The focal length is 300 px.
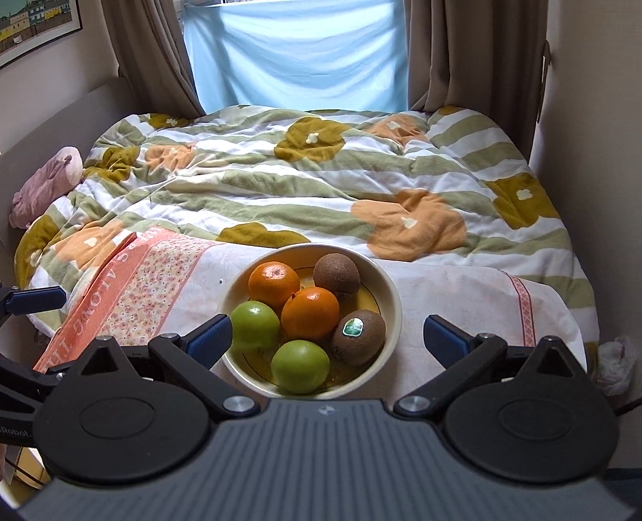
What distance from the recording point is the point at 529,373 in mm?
61

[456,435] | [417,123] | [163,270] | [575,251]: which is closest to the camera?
[456,435]

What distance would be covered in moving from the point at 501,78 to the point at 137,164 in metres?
1.53

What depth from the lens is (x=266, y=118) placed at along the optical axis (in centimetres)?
111.4

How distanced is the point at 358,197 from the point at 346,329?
559mm

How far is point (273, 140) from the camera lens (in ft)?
3.37

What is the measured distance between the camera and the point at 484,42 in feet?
2.70

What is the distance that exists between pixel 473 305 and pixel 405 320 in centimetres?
9.1

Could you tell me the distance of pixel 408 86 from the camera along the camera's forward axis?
1148 mm

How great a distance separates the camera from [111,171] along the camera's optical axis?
37.07 inches

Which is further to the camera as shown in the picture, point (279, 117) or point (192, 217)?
point (279, 117)

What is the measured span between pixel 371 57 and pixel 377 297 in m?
1.31

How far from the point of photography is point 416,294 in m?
0.35

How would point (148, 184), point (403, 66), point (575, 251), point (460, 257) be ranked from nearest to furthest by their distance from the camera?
point (460, 257)
point (575, 251)
point (148, 184)
point (403, 66)

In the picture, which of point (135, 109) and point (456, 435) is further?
point (135, 109)

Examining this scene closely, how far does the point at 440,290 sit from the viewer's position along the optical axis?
352 millimetres

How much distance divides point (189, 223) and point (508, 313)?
0.80 m

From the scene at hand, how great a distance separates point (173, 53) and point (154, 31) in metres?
0.18

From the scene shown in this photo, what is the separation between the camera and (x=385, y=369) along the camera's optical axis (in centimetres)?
28.8

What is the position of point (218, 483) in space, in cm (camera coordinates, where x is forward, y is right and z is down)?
(3.4, -1.7, 3.8)

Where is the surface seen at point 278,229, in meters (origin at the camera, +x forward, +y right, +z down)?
(0.731, -0.115, -0.042)

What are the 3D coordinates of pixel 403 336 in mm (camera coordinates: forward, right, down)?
(313, 86, 100)

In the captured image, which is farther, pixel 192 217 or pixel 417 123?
pixel 417 123
